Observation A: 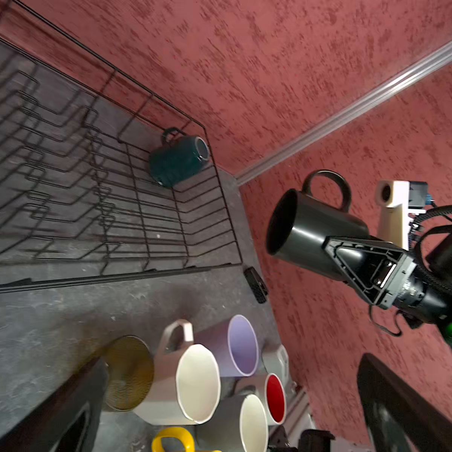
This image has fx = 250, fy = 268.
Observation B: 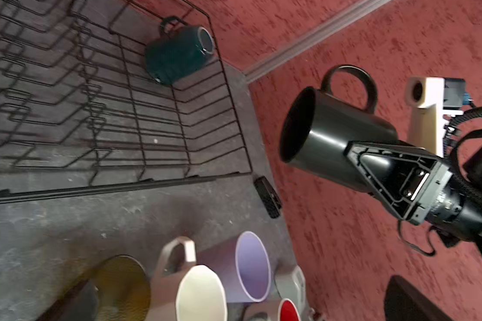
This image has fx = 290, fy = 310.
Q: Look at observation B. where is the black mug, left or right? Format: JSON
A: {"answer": "right"}
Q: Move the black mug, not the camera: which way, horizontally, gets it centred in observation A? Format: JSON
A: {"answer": "left"}
